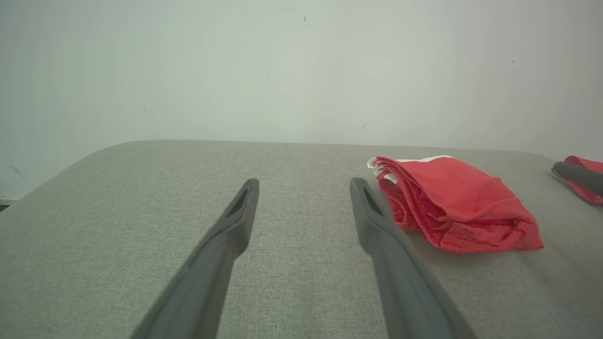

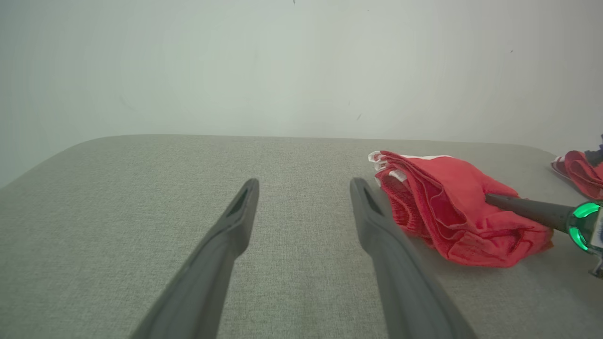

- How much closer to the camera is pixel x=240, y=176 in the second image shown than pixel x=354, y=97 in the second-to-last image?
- 30.0 centimetres
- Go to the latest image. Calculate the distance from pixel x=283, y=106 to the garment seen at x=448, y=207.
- 47.9 centimetres
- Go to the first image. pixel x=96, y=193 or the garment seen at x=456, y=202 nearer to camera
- The garment seen at x=456, y=202
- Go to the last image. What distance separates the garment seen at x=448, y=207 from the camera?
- 20.0 centimetres
